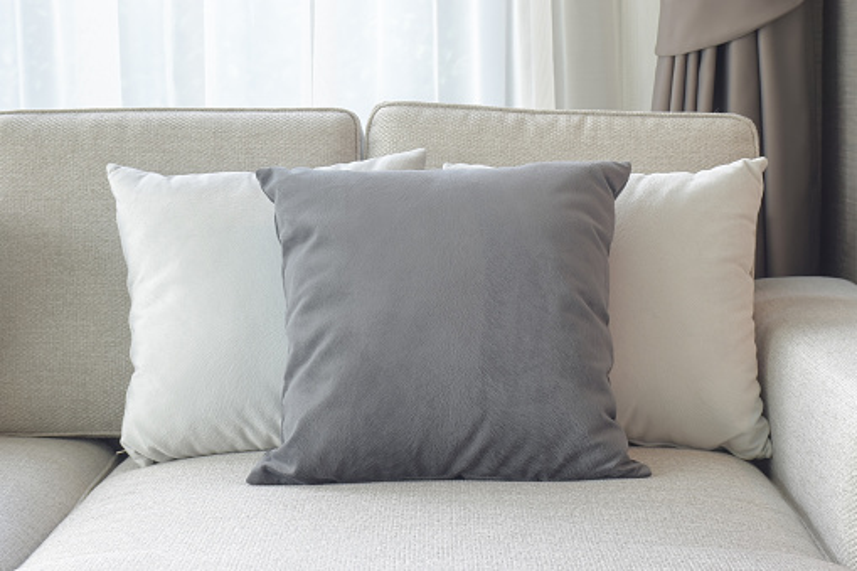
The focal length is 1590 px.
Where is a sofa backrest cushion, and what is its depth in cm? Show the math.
Position in the image: (561, 137)
Edge pixels: (369, 130), (756, 144)
Span in pixels = √((756 − 369)² + (144 − 130)²) = 387 px
True span ≈ 60.0 cm
Depth = focal length × true span / span in pixels = 1590 × 60.0 / 387 = 246.5 cm
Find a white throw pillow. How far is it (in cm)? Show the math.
Position in the image: (687, 310)
Edge pixels: (684, 172), (691, 445)
Span in pixels = √((691 − 684)² + (445 − 172)²) = 273 px
True span ≈ 38.3 cm
Depth = focal length × true span / span in pixels = 1590 × 38.3 / 273 = 223.1 cm
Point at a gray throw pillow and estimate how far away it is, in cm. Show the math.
Position in the image: (447, 324)
Edge pixels: (288, 334), (605, 317)
Span in pixels = √((605 − 288)² + (334 − 317)²) = 317 px
True span ≈ 40.8 cm
Depth = focal length × true span / span in pixels = 1590 × 40.8 / 317 = 204.6 cm
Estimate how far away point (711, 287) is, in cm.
223.8
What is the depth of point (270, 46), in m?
3.20
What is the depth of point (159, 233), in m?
2.24
